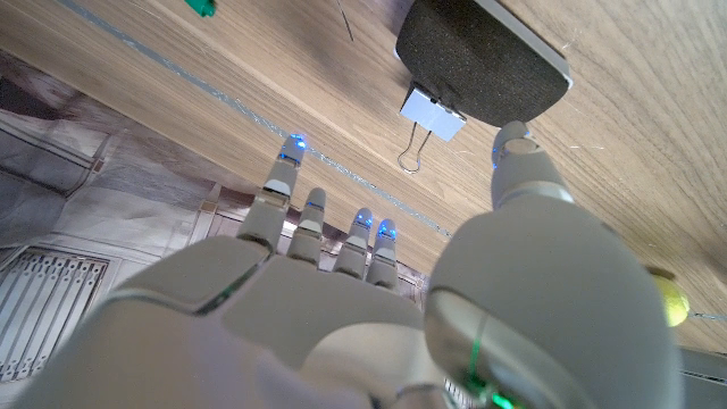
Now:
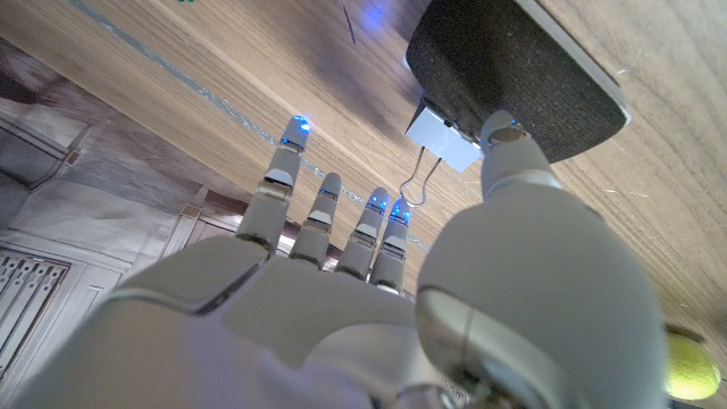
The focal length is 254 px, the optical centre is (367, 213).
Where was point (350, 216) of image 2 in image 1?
[354, 197]
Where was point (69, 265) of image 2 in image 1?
[108, 261]
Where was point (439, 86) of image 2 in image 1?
[423, 71]
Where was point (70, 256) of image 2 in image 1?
[108, 253]
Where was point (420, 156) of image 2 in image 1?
[413, 132]
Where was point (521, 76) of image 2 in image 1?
[485, 57]
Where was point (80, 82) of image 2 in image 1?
[97, 95]
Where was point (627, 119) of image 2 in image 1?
[570, 84]
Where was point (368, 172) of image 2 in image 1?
[369, 153]
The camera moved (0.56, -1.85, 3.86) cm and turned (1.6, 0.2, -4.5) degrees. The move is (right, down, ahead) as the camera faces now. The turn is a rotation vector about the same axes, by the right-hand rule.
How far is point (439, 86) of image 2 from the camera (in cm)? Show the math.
Same point in image 1: (423, 71)
Lens distortion: small, but non-square pixels can throw off triangulation
Depth by eye ≈ 14.0 cm
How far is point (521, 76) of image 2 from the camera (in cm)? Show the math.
Same point in image 1: (485, 57)
Lens distortion: small, but non-square pixels can throw off triangulation
Depth by eye ≈ 11.9 cm
